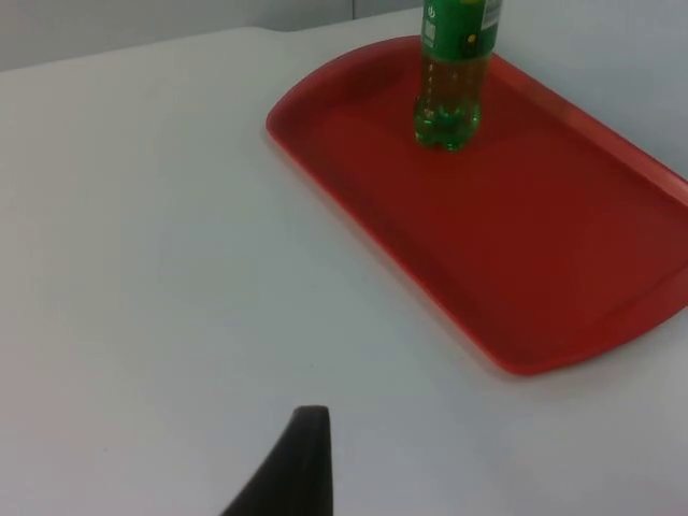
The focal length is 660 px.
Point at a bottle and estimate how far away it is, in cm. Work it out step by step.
Position in the image: (459, 27)
Edge pixels: (422, 70), (484, 76)
Apparent span = sqrt((484 - 422)^2 + (76 - 70)^2) = 62 px
Physical span: about 5.2 cm
Depth = focal length * physical span / apparent span = 660 * 5.2 / 62 = 55.4 cm
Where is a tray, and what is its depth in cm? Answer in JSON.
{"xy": [543, 233], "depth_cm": 53.8}
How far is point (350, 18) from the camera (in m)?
0.78
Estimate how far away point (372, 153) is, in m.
0.60
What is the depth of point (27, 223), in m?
0.54
